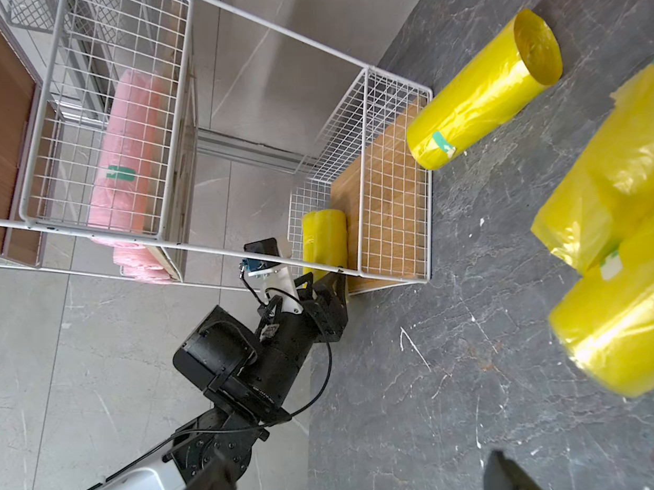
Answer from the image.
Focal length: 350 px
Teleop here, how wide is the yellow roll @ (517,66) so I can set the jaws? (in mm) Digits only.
51

